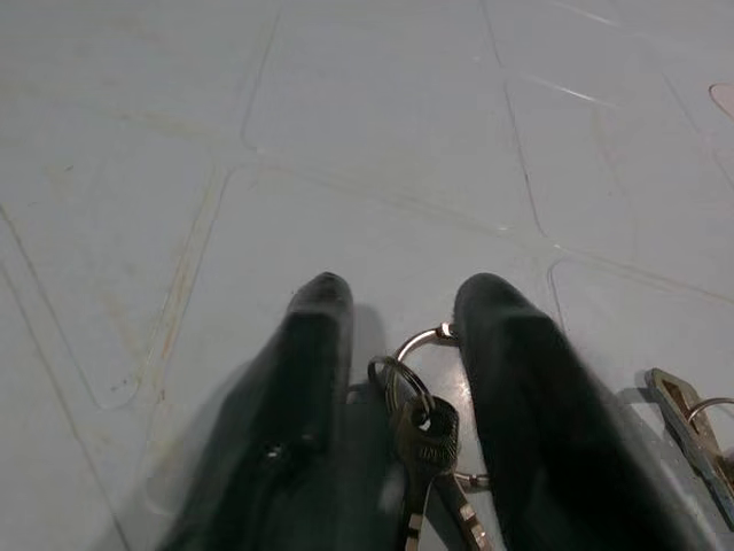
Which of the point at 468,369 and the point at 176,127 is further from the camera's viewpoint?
the point at 176,127

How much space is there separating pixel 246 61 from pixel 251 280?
0.10 metres

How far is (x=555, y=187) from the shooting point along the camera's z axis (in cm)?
17.5

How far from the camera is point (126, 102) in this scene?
0.499 feet

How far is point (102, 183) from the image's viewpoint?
0.13 meters

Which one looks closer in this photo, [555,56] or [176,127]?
[176,127]

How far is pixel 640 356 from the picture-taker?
137 mm

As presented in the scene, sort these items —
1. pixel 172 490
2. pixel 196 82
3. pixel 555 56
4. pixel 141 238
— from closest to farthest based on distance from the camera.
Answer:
1. pixel 172 490
2. pixel 141 238
3. pixel 196 82
4. pixel 555 56

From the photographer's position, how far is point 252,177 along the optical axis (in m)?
0.14

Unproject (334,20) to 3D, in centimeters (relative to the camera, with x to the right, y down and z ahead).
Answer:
(-1.4, -11.4, 20.9)

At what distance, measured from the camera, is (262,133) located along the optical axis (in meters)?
0.16

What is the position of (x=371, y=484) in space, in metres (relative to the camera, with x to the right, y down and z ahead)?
(0.001, 0.047, 0.103)

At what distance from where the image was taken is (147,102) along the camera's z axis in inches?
6.07

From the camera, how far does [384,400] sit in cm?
11.4

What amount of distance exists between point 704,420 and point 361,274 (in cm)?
10.3

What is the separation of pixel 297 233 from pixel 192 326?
0.132 ft

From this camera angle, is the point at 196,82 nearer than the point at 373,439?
No

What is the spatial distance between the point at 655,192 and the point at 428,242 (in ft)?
0.36

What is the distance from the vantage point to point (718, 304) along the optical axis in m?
0.16

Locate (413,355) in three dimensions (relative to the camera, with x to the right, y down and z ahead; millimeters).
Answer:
(12, 21, 117)

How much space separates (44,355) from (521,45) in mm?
244

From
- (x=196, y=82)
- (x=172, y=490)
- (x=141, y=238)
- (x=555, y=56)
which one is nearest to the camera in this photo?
(x=172, y=490)

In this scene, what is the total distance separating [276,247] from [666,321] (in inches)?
4.93
